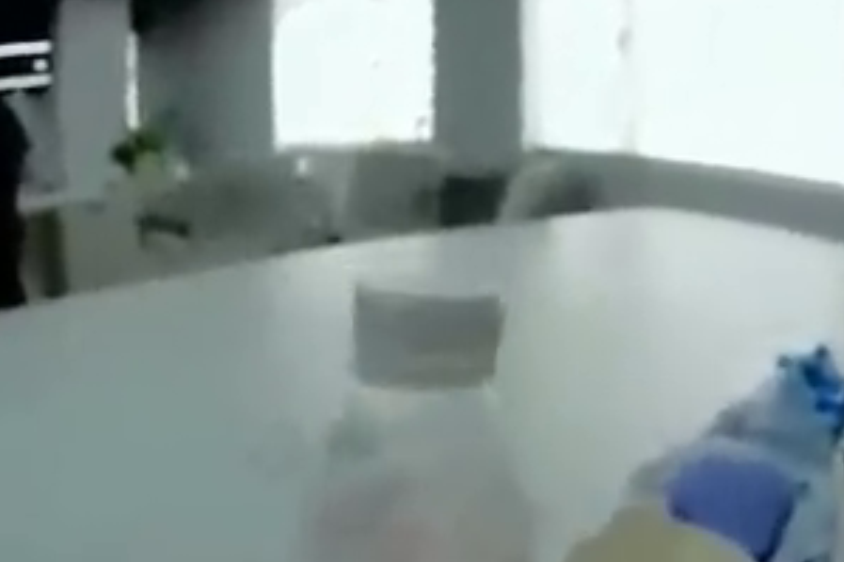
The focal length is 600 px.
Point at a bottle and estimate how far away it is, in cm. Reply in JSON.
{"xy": [419, 543], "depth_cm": 12.0}
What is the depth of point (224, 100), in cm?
502.0
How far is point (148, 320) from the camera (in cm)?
70.8
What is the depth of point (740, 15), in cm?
183.7
